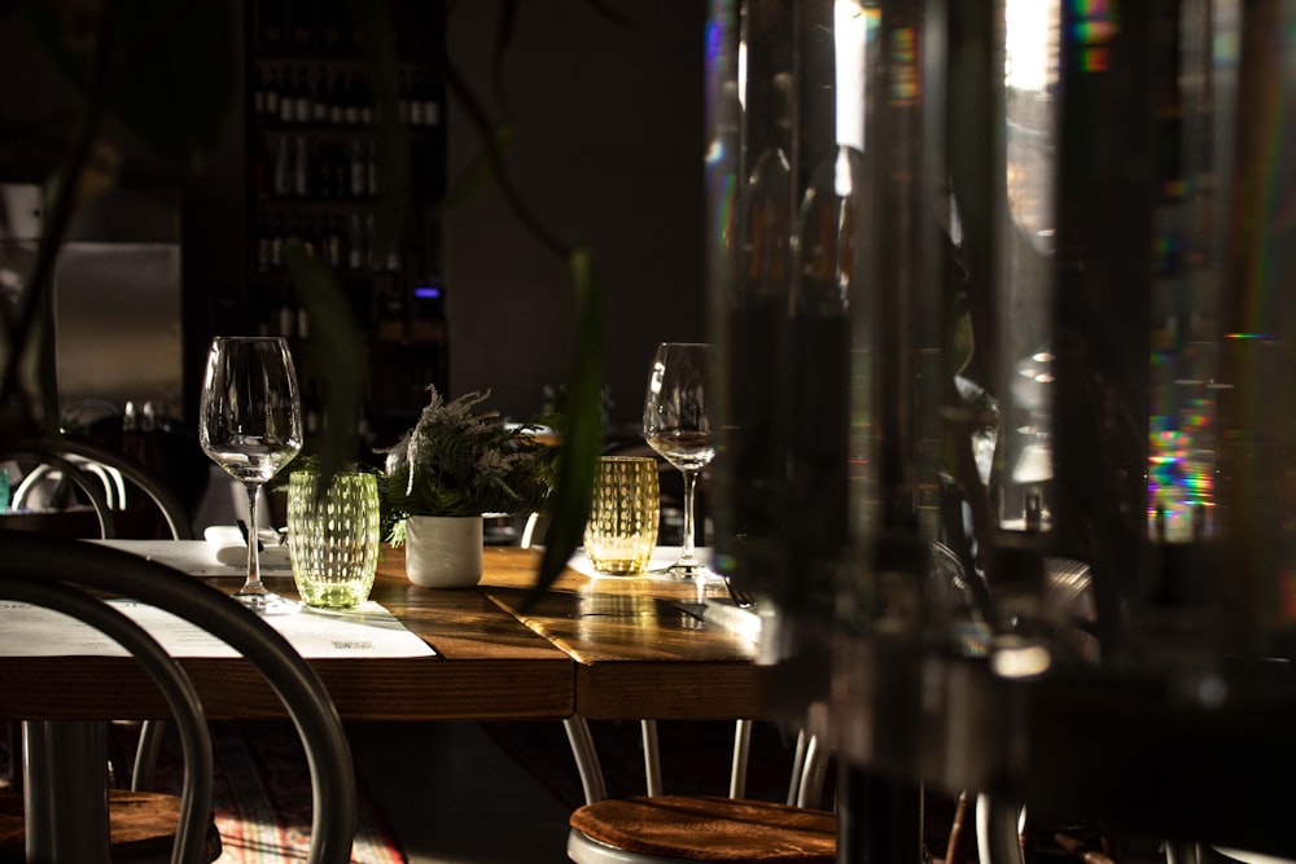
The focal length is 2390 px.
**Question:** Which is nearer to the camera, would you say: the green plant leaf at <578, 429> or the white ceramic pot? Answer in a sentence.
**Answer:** The green plant leaf is the nearer one.

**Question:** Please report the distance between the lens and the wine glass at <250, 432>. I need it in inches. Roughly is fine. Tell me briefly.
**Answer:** Depth: 76 inches.

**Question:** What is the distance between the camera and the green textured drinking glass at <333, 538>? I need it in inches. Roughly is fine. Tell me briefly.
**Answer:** Approximately 75 inches.

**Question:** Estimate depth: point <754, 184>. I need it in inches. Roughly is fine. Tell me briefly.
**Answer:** About 41 inches from the camera.

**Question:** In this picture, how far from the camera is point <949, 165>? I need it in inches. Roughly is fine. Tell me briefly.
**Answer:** Close to 39 inches.

